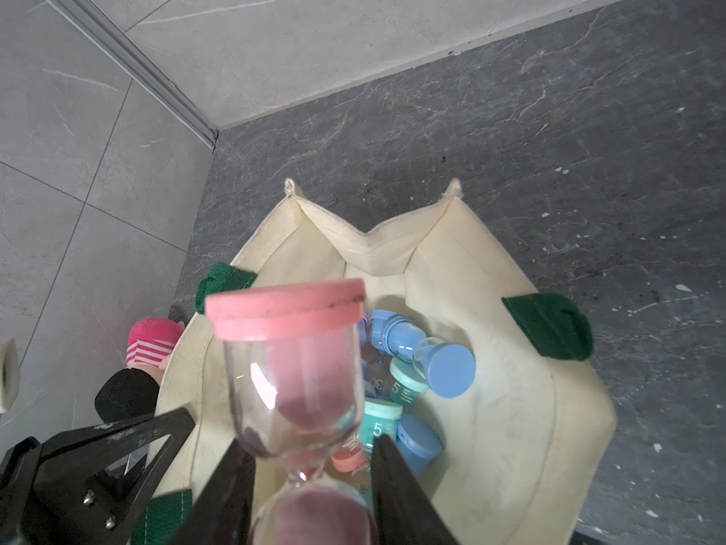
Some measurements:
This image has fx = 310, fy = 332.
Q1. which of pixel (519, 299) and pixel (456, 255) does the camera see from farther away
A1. pixel (456, 255)

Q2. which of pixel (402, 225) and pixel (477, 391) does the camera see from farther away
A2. pixel (477, 391)

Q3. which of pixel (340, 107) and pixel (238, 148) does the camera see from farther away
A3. pixel (238, 148)

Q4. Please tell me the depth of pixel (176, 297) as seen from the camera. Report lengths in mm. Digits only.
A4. 567

